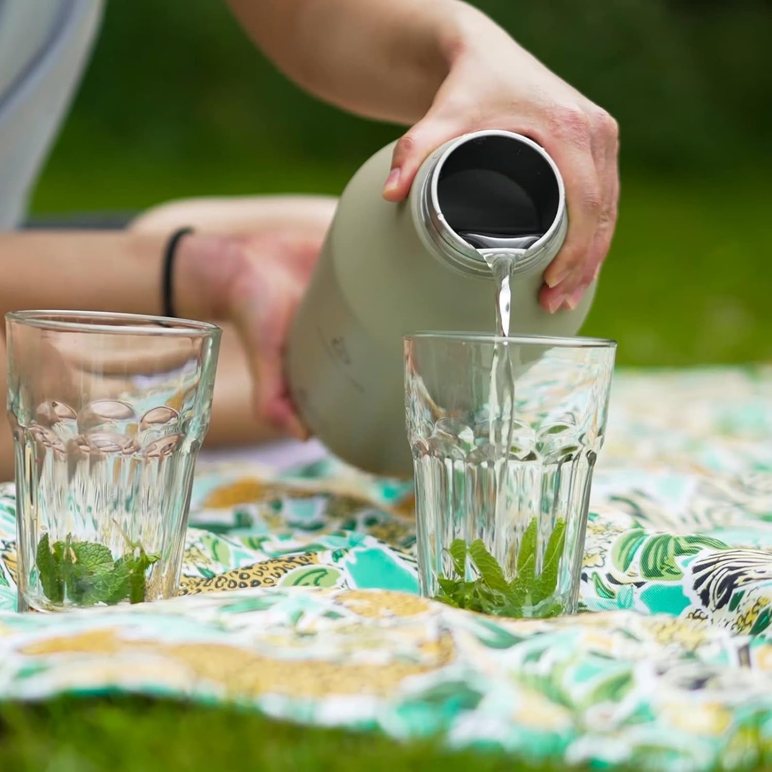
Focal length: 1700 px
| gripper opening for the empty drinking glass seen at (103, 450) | 0.07 m |
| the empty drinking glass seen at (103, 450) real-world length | 0.11 m |
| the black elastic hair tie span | 0.05 m |
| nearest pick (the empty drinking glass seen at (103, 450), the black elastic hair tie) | the empty drinking glass |
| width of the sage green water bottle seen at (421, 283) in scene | 0.11 m |
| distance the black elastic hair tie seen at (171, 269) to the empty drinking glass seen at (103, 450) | 0.35 m |
